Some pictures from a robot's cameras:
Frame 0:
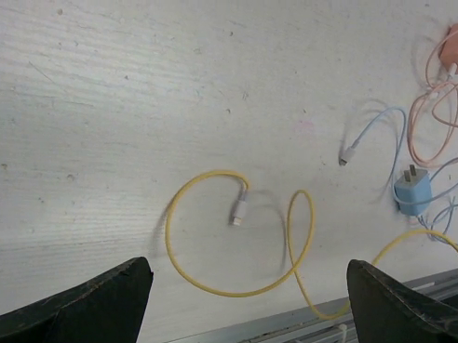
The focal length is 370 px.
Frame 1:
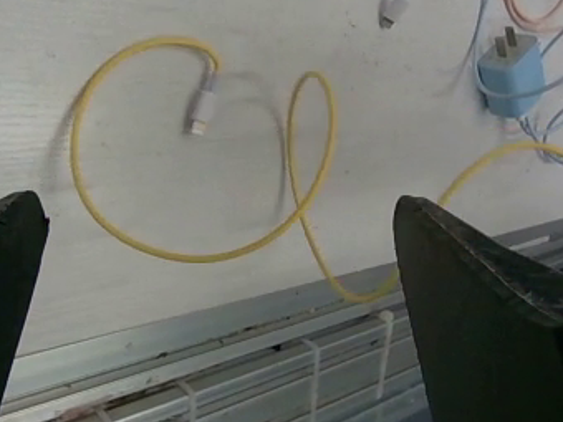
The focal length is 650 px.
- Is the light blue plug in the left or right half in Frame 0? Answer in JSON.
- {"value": "right"}
